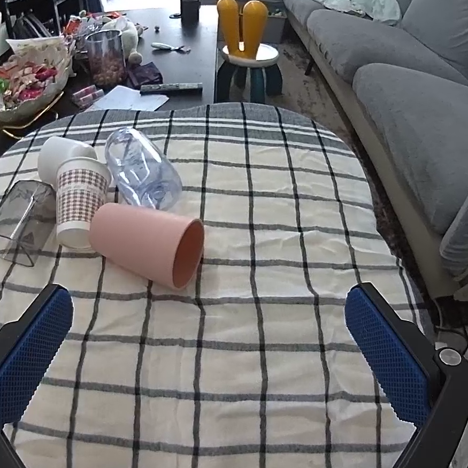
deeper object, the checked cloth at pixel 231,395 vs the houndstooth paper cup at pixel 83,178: houndstooth paper cup
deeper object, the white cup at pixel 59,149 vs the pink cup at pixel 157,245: white cup
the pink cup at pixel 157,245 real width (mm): 65
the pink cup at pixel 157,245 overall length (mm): 121
